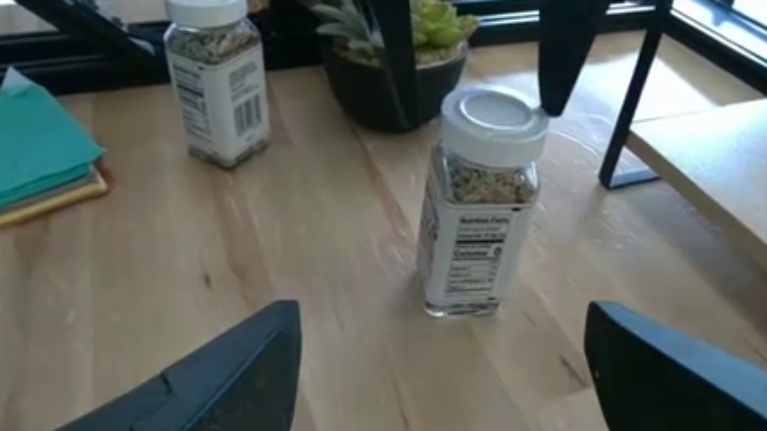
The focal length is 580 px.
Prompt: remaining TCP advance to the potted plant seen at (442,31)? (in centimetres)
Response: About 30.1 centimetres.

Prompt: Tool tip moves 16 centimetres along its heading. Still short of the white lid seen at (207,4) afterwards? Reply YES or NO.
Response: YES

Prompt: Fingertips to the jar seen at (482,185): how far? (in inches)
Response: approx 5.3 inches

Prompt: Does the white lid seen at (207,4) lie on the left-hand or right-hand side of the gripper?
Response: Easy: left.

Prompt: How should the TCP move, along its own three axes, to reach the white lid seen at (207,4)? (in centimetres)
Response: Shift 10.9 centimetres to the left, 5.7 centimetres up and 23.3 centimetres forward.

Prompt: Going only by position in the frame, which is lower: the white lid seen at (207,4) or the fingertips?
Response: In the frame, the fingertips appear lower than the white lid seen at (207,4).

